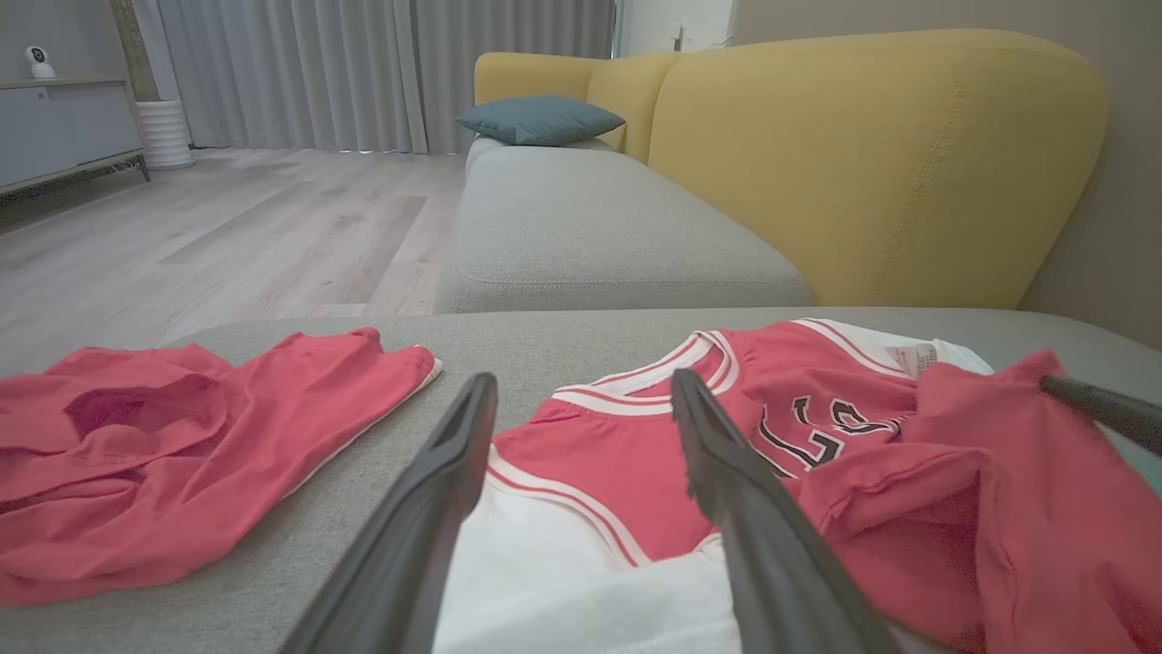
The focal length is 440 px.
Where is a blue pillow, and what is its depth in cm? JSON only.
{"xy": [540, 119], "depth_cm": 153.5}
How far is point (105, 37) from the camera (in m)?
2.14
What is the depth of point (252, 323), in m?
0.41
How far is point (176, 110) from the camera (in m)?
2.41
